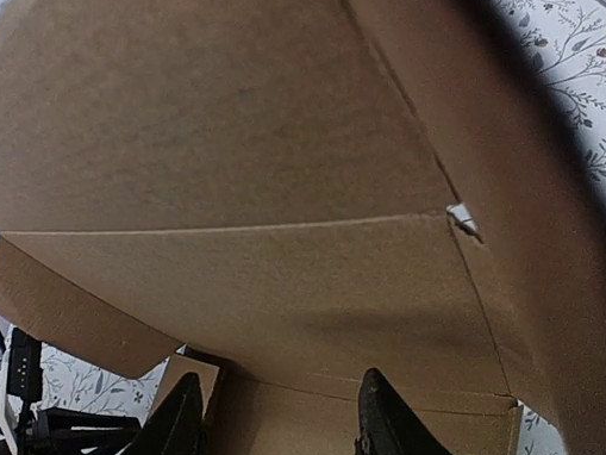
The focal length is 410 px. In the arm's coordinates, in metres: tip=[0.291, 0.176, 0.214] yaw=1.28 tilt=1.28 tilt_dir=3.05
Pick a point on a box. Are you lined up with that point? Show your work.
Box: pixel (220, 119)
Spot straight below the gripper: (449, 439)
Gap right in the image ≈ 0.029 m (measured in the arm's xy plane; from this camera angle, the point appears left of the landing spot)
Gap up in the image ≈ 0.021 m
Image right, in the arm's axes = (cos(yaw), sin(yaw)) = (cos(1.28), sin(1.28)) = (0.287, 0.958)
Image up, in the arm's axes = (-sin(yaw), cos(yaw)) = (-0.958, 0.287)
Move = gap right · image right + gap up · image up = 0.029 · (0.287, 0.958) + 0.021 · (-0.958, 0.287) = (-0.012, 0.034) m
Goal = tip + move = (0.291, 0.176) + (-0.012, 0.034) = (0.279, 0.210) m
Distance to move = √((-0.012)² + 0.034²) = 0.036 m
Lined up (within 0.02 m)? 0.036 ≥ 0.02, so no
